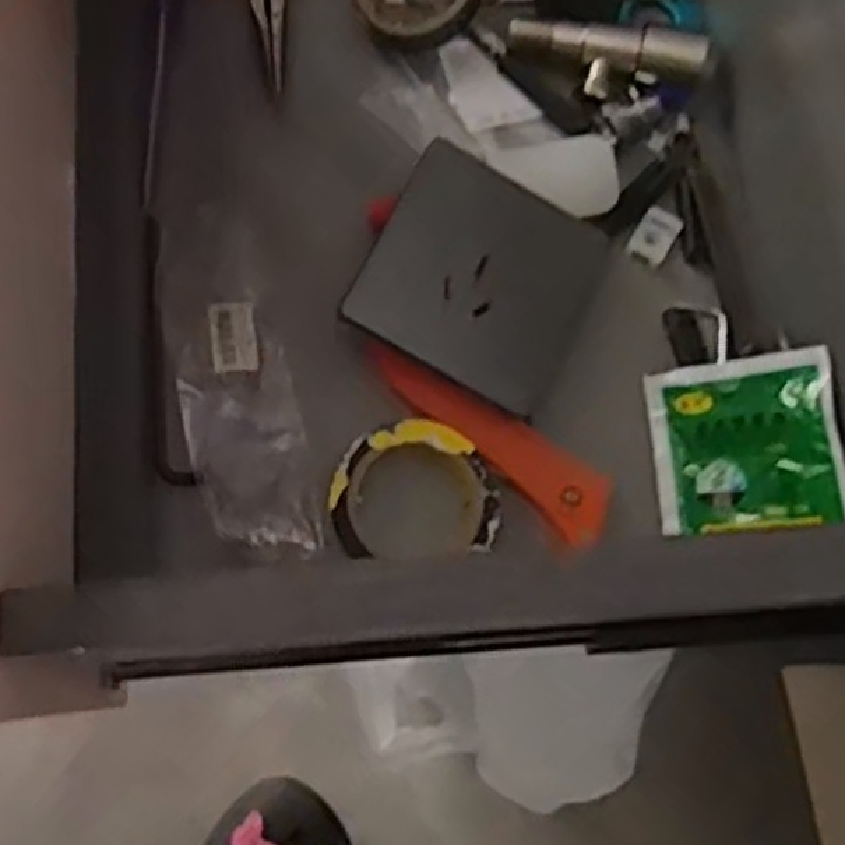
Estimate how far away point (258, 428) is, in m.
0.41
